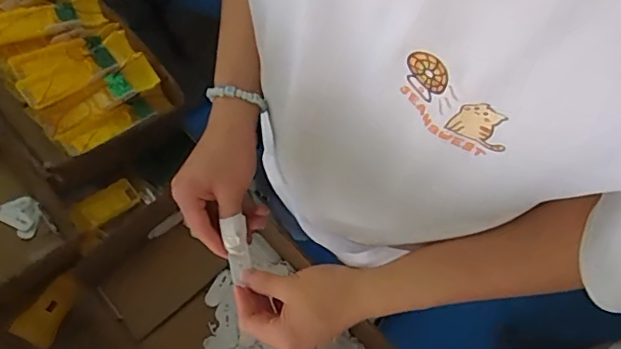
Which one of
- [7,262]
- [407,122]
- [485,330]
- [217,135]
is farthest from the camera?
[485,330]

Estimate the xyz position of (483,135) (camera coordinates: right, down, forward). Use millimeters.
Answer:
(88, -20, 270)

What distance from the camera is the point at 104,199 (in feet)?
2.347

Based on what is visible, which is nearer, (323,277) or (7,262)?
(323,277)

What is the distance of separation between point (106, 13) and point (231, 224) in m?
0.476

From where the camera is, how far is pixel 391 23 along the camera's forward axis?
10.16 inches

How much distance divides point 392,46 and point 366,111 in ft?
0.201

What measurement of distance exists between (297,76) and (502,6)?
161 millimetres

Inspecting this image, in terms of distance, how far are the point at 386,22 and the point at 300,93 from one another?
0.349 feet

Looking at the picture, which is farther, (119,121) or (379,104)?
(119,121)

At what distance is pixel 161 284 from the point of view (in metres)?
0.678

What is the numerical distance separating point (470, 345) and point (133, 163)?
900mm

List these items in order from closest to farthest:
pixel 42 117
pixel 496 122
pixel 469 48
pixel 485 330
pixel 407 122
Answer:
pixel 469 48, pixel 496 122, pixel 407 122, pixel 42 117, pixel 485 330

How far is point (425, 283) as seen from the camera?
1.428 ft

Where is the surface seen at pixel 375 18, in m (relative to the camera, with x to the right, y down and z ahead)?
(0.032, -0.078, 0.264)

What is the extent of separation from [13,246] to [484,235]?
0.717 m

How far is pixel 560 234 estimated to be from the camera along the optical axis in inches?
16.18

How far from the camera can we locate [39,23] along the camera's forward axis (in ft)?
2.431

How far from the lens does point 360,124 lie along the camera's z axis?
0.337 meters

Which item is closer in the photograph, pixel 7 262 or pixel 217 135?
pixel 217 135

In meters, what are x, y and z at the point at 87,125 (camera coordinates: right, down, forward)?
(-0.296, -0.065, 0.704)

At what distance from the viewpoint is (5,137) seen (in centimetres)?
69.1

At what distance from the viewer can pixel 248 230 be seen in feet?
1.648
